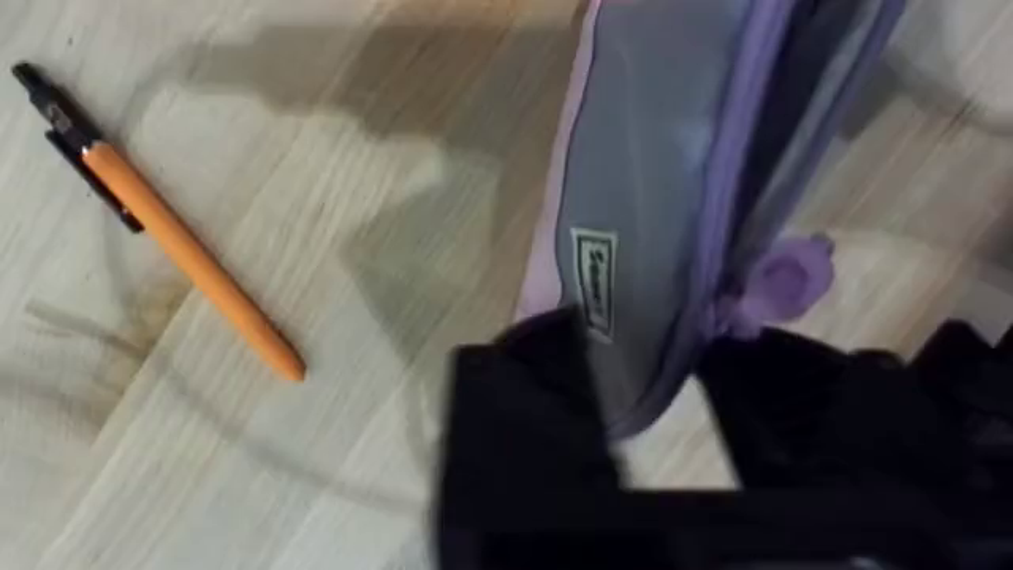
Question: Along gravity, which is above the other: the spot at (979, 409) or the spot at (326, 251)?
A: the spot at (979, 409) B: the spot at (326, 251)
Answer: A

